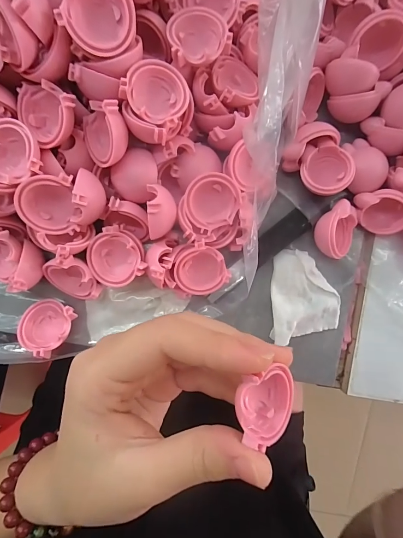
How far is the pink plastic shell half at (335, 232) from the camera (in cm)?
18.9
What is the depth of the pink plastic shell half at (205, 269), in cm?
18.0
